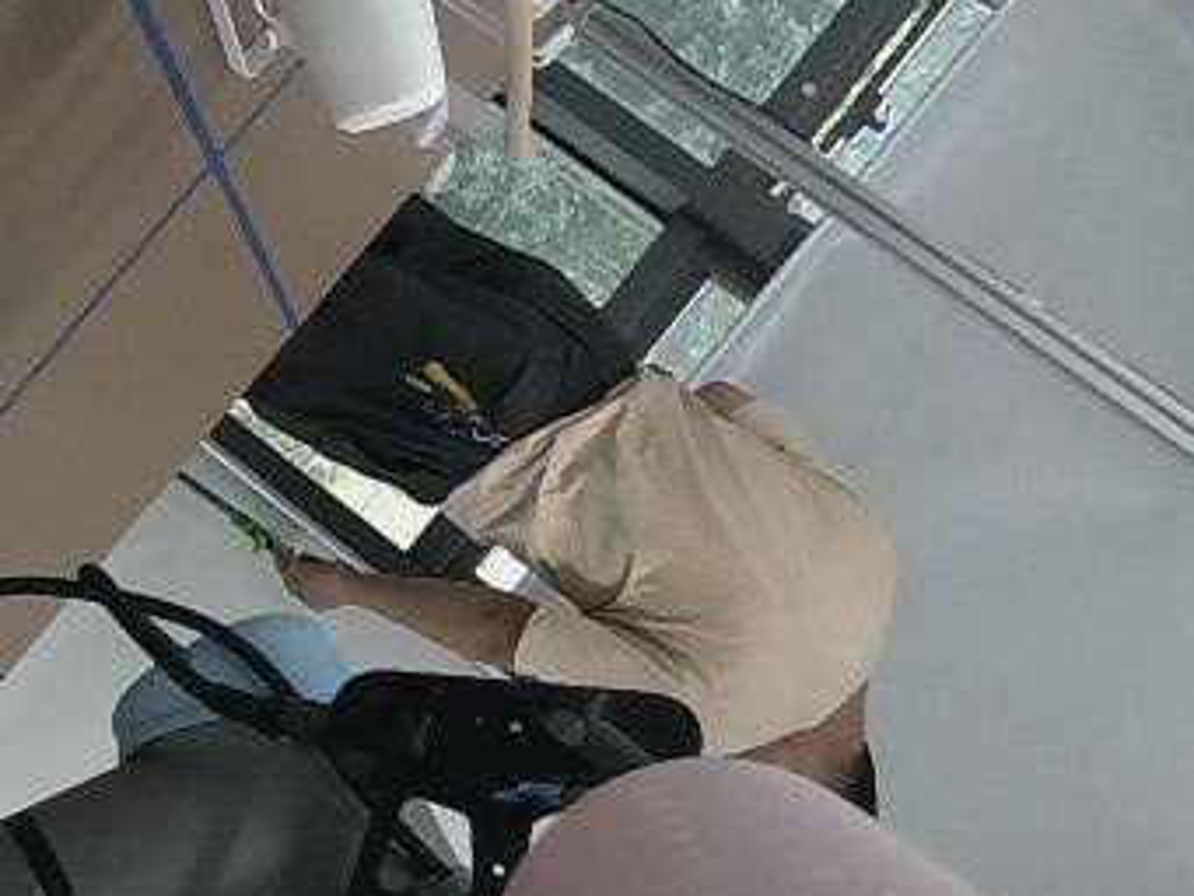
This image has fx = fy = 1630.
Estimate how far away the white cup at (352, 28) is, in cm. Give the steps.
Actual size ≈ 6.7 cm
Edge pixels: (290, 41), (430, 13)
Apparent size = √((430 − 290)² + (41 − 13)²) = 143 px
Distance = focal length × actual size / apparent size = 1630 × 6.7 / 143 = 76.4 cm
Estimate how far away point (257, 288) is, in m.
1.272
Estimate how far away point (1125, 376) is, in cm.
135.5
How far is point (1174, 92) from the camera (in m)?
2.858
